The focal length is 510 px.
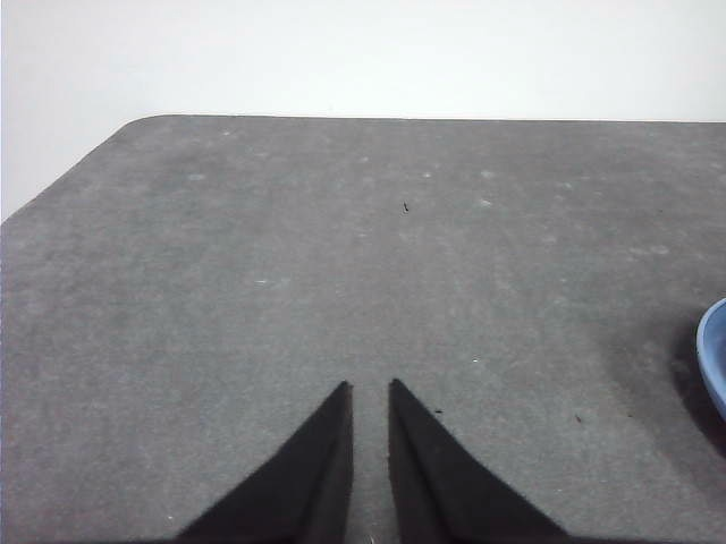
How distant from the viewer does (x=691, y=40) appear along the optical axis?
0.675 metres

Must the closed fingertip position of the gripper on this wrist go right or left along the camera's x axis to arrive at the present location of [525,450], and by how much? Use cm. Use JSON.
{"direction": "right", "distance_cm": 7.4}

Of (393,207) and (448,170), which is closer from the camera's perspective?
(393,207)

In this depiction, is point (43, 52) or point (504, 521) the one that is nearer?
point (504, 521)

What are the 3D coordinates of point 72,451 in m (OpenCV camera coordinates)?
(-0.143, 0.086, 0.247)

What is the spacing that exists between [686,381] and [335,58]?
0.557 m

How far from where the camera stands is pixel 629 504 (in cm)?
22.8

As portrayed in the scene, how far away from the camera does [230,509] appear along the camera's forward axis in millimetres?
73

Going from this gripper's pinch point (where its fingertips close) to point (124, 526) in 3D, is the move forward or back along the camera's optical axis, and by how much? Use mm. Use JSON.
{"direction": "forward", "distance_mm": 93}

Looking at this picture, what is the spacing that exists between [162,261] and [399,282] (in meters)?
0.180

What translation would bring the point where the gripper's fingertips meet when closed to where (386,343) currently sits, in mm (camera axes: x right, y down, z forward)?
(8, 14, 193)

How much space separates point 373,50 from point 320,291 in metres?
0.431

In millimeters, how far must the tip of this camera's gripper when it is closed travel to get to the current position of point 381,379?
171

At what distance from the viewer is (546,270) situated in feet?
1.283

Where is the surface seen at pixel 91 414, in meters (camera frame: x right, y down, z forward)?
(-0.144, 0.073, 0.267)

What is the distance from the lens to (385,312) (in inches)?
13.50

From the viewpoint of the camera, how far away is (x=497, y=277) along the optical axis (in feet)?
1.253

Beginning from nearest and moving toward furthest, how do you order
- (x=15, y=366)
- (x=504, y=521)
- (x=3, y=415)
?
(x=504, y=521) < (x=3, y=415) < (x=15, y=366)

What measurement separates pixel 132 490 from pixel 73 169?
42.3 centimetres

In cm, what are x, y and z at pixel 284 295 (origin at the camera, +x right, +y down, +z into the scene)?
(-6.1, 1.6, 35.7)

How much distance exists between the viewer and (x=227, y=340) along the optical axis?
316mm

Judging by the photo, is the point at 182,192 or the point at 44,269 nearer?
the point at 44,269

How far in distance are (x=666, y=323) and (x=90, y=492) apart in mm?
342

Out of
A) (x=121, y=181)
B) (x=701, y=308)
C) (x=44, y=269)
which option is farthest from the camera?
(x=121, y=181)

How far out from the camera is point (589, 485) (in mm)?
237

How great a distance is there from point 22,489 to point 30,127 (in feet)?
2.075

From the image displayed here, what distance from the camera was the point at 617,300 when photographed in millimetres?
359
